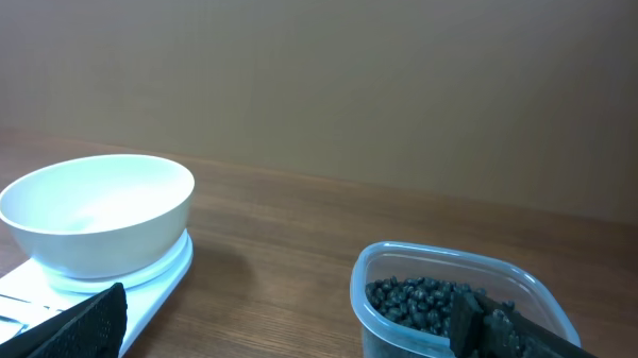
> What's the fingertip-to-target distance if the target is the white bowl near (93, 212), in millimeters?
Approx. 371 millimeters.
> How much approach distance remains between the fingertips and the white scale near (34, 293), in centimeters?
Approx. 16.2 centimeters.
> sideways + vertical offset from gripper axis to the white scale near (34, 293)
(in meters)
Left by 0.234 meters, down by 0.147 meters.
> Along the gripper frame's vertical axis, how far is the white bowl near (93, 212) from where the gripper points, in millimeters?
Down by 122 millimeters.
